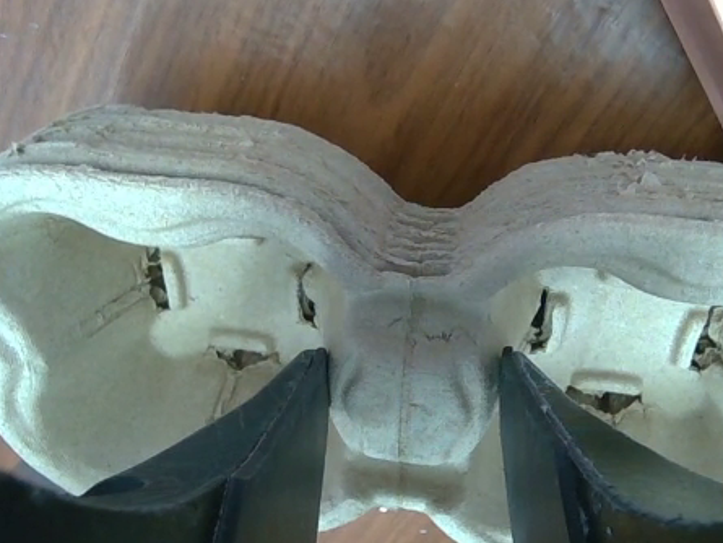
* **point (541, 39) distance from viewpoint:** 6.6 in
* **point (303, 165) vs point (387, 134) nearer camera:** point (303, 165)
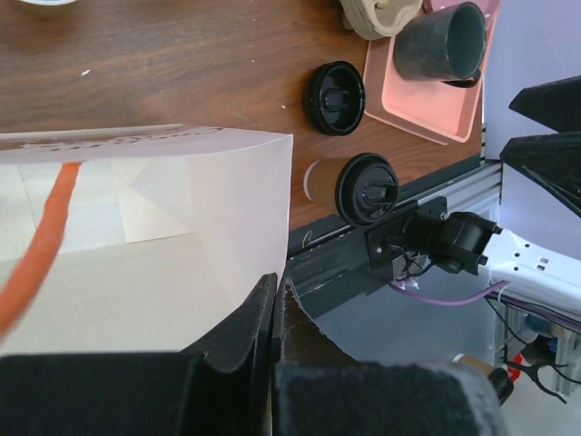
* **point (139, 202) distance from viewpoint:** 13.9 in
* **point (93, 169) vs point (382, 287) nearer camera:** point (93, 169)
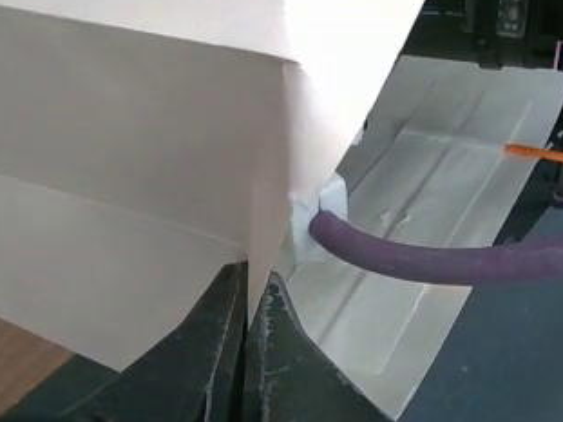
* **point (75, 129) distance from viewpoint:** 5.6 in
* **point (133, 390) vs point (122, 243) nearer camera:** point (133, 390)
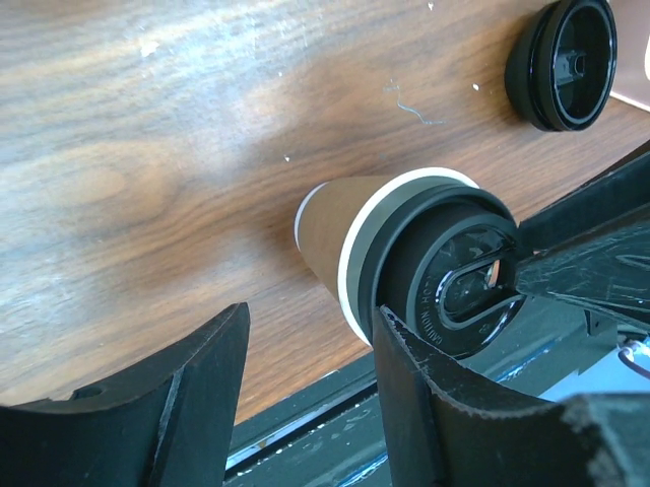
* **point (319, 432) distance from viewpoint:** 11.6 in
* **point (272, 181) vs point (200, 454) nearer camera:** point (200, 454)
